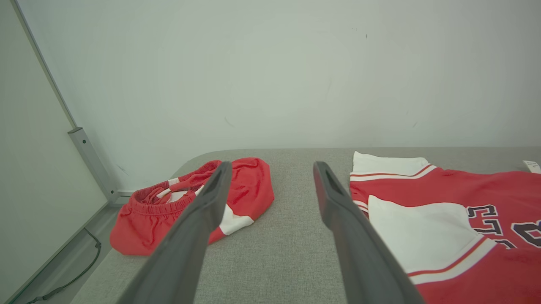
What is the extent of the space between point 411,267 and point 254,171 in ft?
0.788

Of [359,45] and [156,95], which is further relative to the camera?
[156,95]

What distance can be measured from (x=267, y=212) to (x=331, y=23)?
1.537 ft

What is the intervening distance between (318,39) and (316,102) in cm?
16.1

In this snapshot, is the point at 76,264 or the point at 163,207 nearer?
the point at 163,207

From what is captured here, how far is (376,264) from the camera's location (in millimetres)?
59

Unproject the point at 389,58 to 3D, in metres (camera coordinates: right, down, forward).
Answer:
(0.314, -0.225, 0.519)

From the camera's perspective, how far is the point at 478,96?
1.759 feet

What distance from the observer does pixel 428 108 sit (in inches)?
22.26

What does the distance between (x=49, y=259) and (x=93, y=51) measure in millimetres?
643

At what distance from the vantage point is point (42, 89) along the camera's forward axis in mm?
564

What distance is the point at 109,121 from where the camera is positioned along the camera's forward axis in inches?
26.98

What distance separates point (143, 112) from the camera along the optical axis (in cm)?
65.5

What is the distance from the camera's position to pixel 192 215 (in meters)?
0.075

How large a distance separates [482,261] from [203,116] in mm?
649

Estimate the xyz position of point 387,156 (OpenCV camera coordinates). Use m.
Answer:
(0.252, 0.022, 0.431)

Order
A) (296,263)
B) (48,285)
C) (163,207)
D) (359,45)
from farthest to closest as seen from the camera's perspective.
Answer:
(48,285) > (359,45) > (163,207) > (296,263)

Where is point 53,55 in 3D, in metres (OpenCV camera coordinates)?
(-0.652, -0.279, 0.596)

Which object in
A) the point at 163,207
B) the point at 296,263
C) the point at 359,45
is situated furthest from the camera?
the point at 359,45

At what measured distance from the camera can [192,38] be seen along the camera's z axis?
0.542 m

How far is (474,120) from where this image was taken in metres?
0.565

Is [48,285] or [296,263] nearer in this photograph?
[296,263]

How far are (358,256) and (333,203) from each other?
0.022 metres
